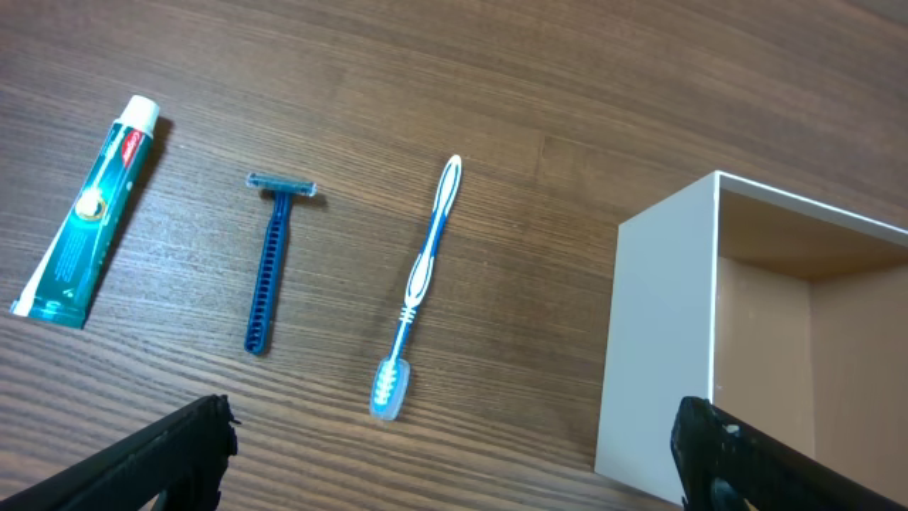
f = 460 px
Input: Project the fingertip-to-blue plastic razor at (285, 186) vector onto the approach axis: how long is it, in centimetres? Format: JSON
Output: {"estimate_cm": 21.4}
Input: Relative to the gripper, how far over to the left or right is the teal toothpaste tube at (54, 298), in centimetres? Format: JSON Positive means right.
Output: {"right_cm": -22.7}
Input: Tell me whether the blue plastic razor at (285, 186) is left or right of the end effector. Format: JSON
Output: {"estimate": "left"}
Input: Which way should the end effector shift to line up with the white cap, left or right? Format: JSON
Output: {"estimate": "left"}
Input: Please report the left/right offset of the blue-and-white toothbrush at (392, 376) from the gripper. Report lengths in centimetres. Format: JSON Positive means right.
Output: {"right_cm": -3.7}
